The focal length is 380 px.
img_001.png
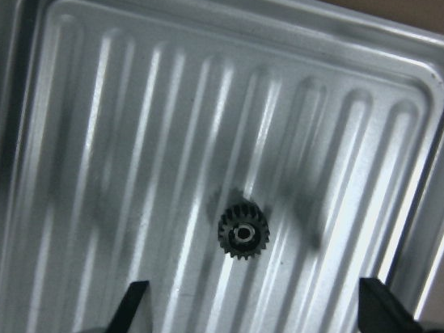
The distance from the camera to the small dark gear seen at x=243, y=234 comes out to 15.8 centimetres.
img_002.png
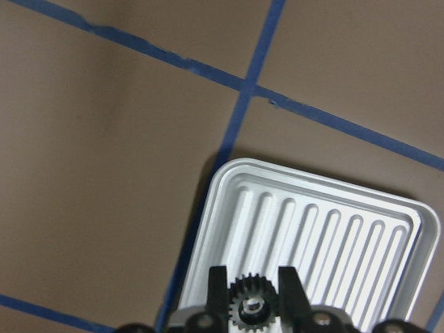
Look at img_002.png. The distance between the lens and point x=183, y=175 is 30.5 centimetres.
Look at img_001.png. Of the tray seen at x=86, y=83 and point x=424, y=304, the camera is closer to the tray seen at x=86, y=83.
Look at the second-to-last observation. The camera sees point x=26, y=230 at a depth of 16.5 centimetres.
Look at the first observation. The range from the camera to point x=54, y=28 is 14.8 centimetres.
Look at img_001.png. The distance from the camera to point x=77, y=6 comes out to 14.6 centimetres.
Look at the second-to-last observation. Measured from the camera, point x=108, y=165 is 16.0 centimetres away.
